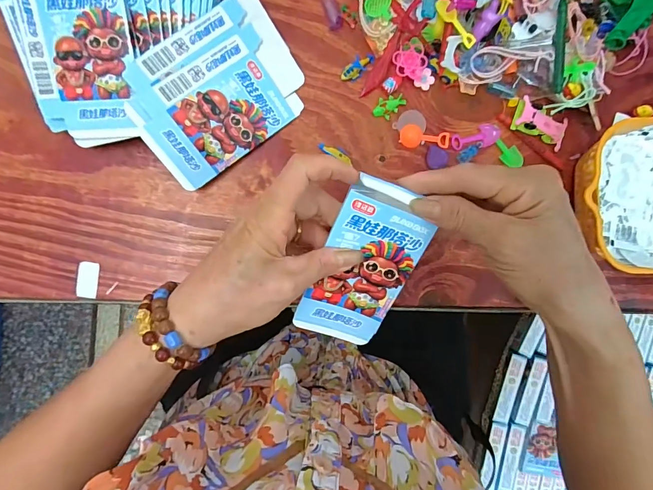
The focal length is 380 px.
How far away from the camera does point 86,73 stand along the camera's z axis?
0.319m

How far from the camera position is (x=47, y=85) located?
1.063ft

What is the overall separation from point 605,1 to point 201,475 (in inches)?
20.33

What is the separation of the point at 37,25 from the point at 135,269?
0.205 meters

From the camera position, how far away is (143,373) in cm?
23.7

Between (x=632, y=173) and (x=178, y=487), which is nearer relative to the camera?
(x=178, y=487)

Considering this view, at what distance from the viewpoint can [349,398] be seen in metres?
0.309

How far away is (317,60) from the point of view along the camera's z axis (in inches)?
14.33

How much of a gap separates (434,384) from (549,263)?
0.341m

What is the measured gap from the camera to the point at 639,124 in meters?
0.329

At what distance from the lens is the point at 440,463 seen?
0.755 feet

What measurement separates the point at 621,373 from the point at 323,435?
181 millimetres

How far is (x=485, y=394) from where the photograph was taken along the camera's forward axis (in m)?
0.499

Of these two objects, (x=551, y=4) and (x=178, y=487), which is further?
(x=551, y=4)

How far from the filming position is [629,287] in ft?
1.281

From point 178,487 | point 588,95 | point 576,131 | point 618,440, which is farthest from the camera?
point 576,131

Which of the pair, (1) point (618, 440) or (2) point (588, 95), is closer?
(1) point (618, 440)

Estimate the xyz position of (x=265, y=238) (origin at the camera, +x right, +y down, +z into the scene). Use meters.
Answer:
(-0.035, -0.004, 0.228)

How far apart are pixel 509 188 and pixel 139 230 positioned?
1.025 ft

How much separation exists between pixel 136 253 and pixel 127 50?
0.557 feet

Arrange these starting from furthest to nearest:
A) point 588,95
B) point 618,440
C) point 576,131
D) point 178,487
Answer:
point 576,131, point 588,95, point 618,440, point 178,487

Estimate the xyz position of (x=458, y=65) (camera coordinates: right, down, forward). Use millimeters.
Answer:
(127, -172, 361)

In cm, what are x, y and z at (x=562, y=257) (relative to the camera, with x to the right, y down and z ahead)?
(12.7, 0.7, 19.9)
